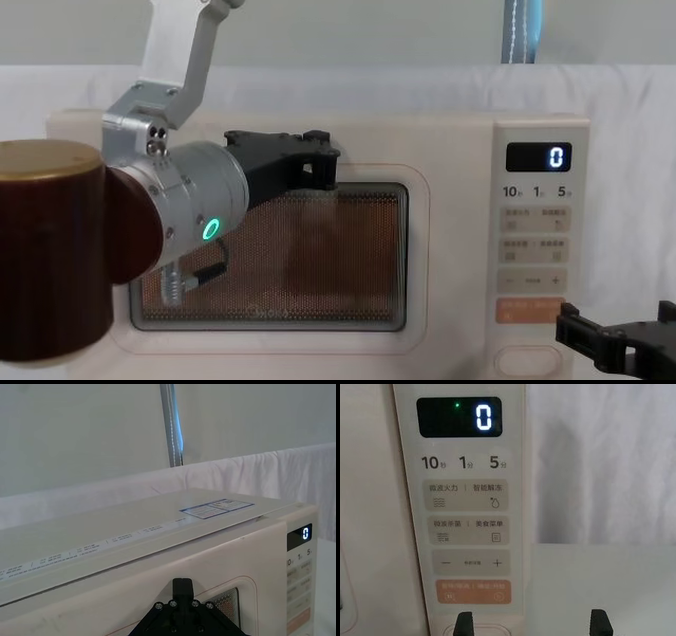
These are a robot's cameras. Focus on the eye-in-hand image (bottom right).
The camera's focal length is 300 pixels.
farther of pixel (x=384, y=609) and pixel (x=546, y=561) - Pixel (x=546, y=561).
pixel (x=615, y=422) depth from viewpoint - 50.6 cm.
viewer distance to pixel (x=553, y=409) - 50.6 cm.
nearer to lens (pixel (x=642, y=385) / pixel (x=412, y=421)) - Pixel (x=412, y=421).
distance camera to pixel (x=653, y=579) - 39.3 cm.
